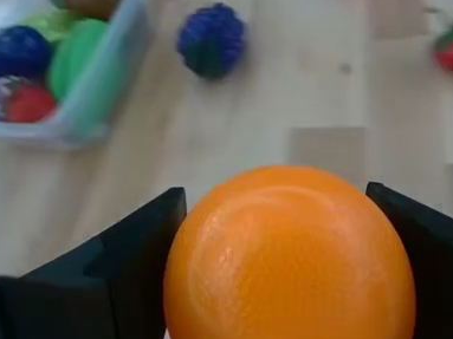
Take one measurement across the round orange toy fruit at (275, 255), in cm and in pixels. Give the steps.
Real size ≈ 4.7 cm
Edge pixels: (169, 255), (406, 255)
Apparent size = 406 - 169 = 237 px
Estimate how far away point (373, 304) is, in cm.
6.5
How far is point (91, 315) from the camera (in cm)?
5.3
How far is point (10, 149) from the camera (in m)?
0.318
